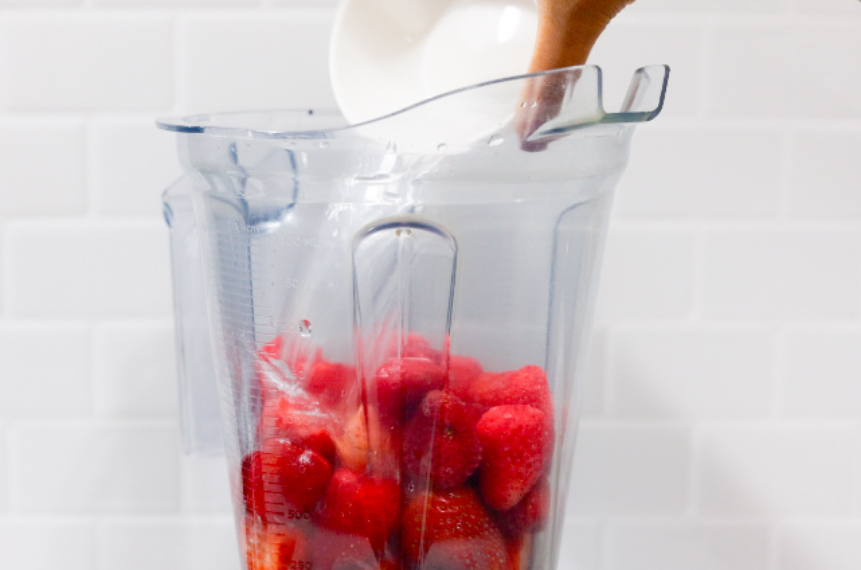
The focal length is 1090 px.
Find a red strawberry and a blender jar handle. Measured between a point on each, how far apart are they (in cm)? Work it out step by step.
Red strawberry: pixel (512, 453), depth ≈ 38.7 cm
Blender jar handle: pixel (192, 326), depth ≈ 47.1 cm
Difference across the image ≈ 13.9 cm
Depth difference = 47.1 - 38.7 = 8.4 cm
Total distance = √(difference across the image² + depth difference²) = √(13.9² + 8.4²) = 16.2 cm
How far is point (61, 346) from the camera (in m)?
0.538
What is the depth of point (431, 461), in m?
0.387
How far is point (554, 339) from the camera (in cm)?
41.0
